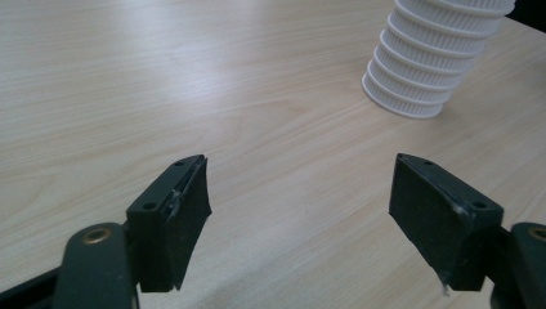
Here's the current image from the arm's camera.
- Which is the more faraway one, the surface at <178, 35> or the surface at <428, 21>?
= surface at <178, 35>
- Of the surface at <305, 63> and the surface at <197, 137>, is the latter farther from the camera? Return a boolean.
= false
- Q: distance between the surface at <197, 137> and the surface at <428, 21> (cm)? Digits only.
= 18.4
